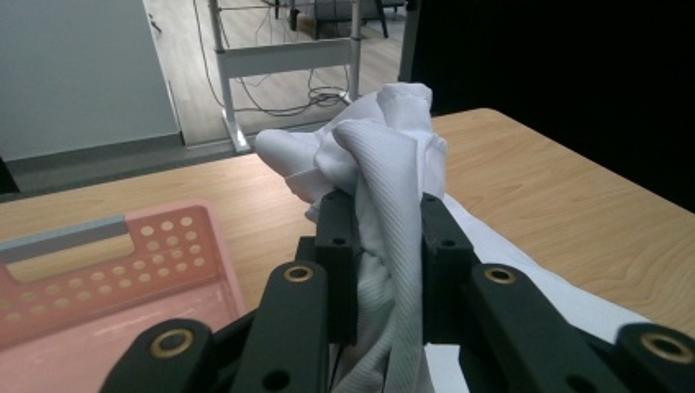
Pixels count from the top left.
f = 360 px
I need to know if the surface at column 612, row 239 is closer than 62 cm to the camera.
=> Yes.
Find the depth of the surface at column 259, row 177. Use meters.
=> About 0.469 m.
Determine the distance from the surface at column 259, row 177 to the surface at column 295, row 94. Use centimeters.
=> About 192.9 cm.
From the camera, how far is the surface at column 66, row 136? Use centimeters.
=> About 148.8 cm.
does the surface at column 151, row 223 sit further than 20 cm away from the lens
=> Yes.
